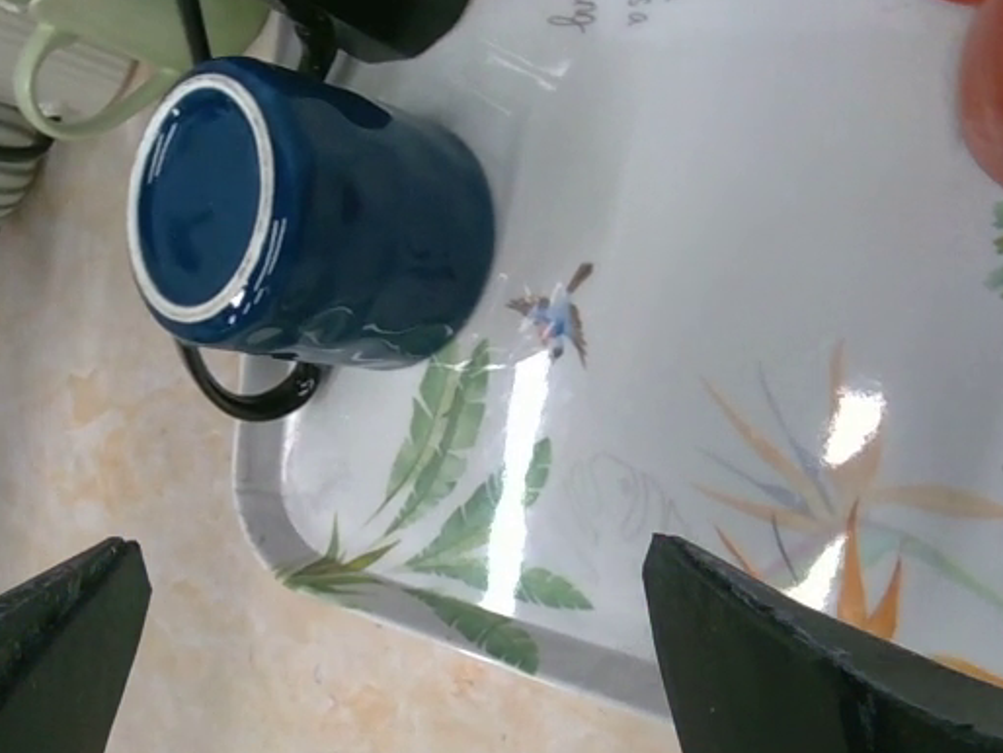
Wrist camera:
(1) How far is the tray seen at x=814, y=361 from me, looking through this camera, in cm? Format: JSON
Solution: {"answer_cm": 22}
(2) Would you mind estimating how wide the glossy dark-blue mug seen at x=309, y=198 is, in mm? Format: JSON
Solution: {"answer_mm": 78}
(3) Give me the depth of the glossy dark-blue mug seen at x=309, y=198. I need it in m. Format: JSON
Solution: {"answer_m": 0.22}
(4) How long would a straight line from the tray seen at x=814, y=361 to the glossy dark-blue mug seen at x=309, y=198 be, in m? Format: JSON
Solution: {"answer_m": 0.14}
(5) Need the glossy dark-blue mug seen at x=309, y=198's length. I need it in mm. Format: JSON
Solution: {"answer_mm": 114}
